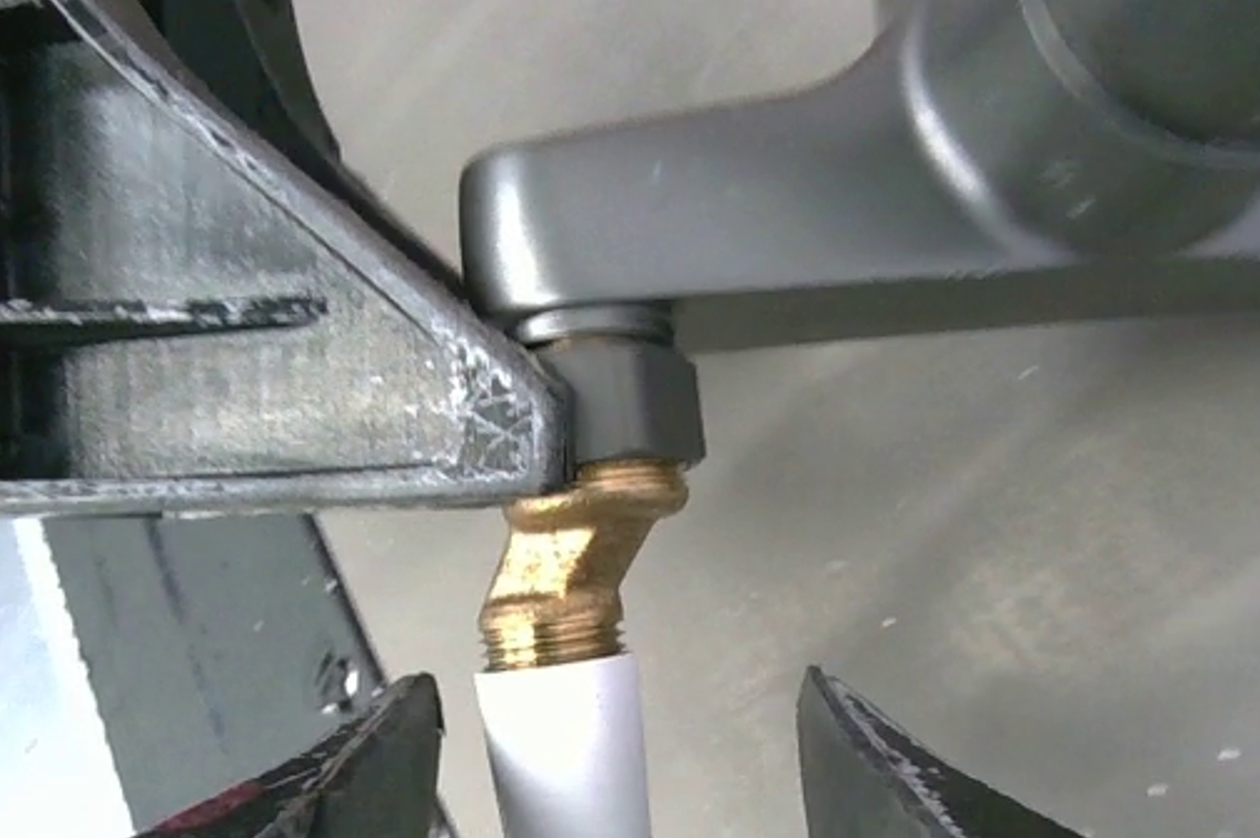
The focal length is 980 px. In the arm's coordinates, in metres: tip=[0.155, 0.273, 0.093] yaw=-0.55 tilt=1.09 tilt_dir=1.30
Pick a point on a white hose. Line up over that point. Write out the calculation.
White hose: pixel (565, 744)
Going straight down, the gripper lands at: (621, 699)
Error right in the image ≈ 0.004 m
Error up in the image ≈ -0.007 m
Image right, in the arm's axes = (cos(yaw), sin(yaw)) = (cos(-0.55), sin(-0.55)) = (0.853, -0.523)
Image up, in the arm's axes = (-sin(yaw), cos(yaw)) = (0.523, 0.853)
Move = error right × image right + error up × image up = 0.004 × (0.853, -0.523) + (-0.007) × (0.523, 0.853) = (0.000, -0.008) m
Target = tip + move = (0.155, 0.273) + (0.000, -0.008) = (0.155, 0.265) m
Distance to move = √(0.000² + (-0.008)²) = 0.008 m
Lined up to begin with (within 0.02 m)? 0.008 < 0.02, so yes
